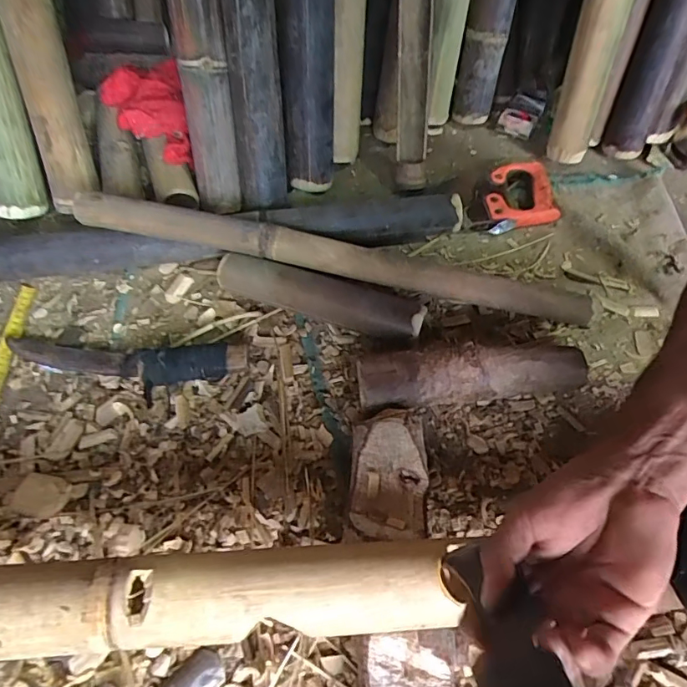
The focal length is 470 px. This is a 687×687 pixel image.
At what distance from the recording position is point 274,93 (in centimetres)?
60.0

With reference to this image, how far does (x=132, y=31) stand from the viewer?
34.85 inches

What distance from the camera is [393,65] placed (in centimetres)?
75.2

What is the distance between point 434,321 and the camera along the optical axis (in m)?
0.616

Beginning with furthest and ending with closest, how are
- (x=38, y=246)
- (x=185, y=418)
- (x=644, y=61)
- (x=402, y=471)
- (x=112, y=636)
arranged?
(x=644, y=61), (x=38, y=246), (x=185, y=418), (x=402, y=471), (x=112, y=636)

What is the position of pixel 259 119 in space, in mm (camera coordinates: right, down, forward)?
(-107, -285, 602)

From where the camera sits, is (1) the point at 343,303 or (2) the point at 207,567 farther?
(1) the point at 343,303

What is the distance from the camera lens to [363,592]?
14.17 inches

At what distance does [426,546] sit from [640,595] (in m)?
0.157

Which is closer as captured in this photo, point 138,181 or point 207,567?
point 207,567

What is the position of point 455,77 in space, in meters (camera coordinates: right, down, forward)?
(0.203, -0.483, 0.856)

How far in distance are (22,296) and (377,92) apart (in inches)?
24.33

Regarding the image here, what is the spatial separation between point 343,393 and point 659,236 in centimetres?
53.0

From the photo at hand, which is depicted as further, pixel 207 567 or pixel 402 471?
pixel 402 471

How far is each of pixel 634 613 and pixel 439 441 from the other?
10.73 inches

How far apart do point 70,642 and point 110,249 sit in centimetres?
43.8

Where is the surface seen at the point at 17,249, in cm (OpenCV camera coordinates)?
(-40.5, -11.7, 59.5)

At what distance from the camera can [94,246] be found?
605mm

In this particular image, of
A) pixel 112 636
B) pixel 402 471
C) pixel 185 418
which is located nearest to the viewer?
pixel 112 636

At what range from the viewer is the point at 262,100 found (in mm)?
592

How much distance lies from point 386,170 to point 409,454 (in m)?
0.525

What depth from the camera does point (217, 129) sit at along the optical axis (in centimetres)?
61.0

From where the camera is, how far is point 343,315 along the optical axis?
1.887 ft
